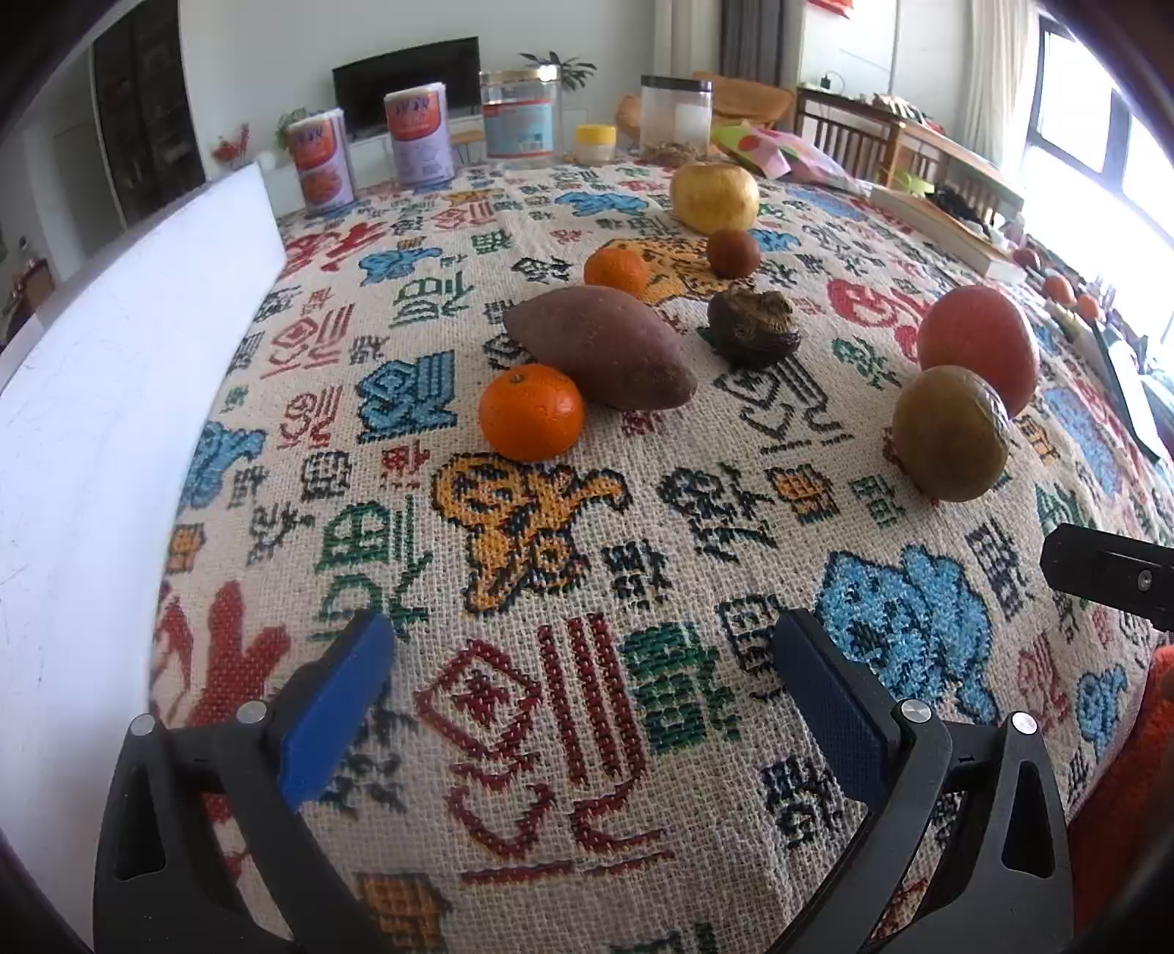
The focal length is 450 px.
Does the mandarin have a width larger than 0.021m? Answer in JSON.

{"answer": true}

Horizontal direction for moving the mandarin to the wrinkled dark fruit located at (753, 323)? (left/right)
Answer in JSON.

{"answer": "right"}

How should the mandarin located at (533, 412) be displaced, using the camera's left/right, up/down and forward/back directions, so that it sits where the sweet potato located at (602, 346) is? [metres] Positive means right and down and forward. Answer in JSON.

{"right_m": 0.021, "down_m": -0.022, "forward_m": 0.006}

